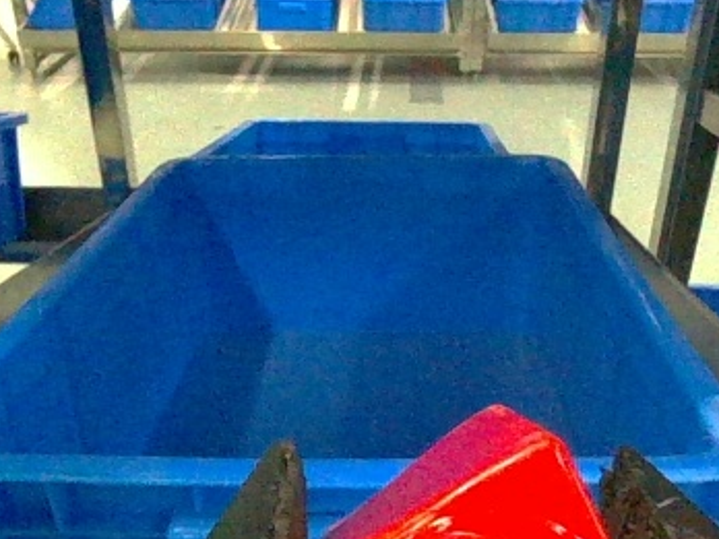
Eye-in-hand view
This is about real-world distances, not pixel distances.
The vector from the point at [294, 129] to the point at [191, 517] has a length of 845 millimetres.
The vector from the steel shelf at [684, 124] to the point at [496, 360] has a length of 506 millimetres.
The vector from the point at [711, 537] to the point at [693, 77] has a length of 1023 millimetres.
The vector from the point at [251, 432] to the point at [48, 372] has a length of 221 millimetres.
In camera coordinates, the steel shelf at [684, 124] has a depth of 1022 millimetres.
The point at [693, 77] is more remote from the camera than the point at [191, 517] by 698 millimetres.
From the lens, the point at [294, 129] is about 1095 millimetres away.
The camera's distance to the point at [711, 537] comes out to 74 millimetres.
